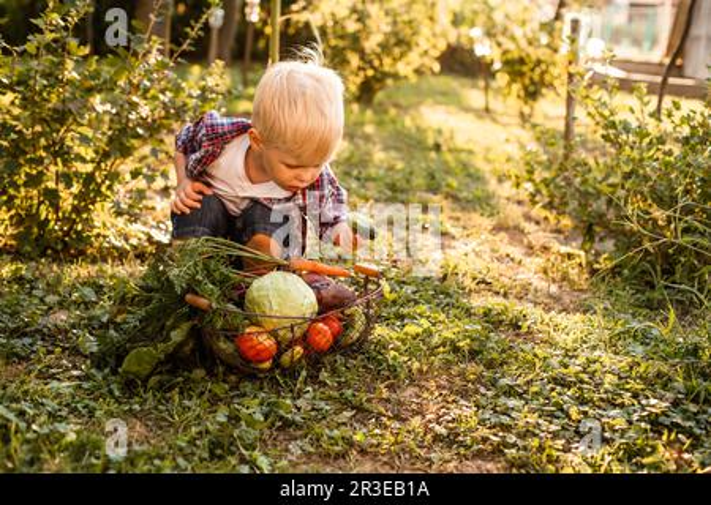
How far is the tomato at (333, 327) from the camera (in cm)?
298.8
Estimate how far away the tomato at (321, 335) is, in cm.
290.4
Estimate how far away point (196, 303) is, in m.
2.69
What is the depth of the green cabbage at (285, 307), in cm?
279.3
